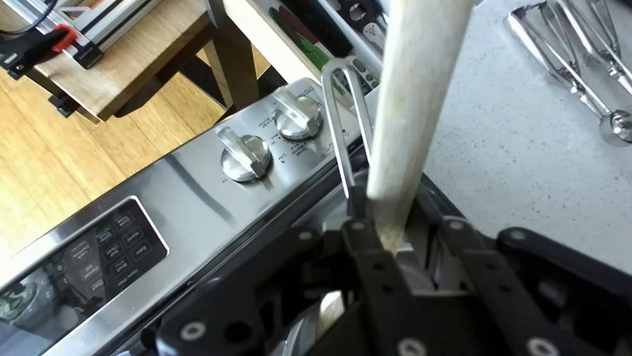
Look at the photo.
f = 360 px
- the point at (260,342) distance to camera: 9cm
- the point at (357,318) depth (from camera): 8cm
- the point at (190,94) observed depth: 134cm
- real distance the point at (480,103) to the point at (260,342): 41cm
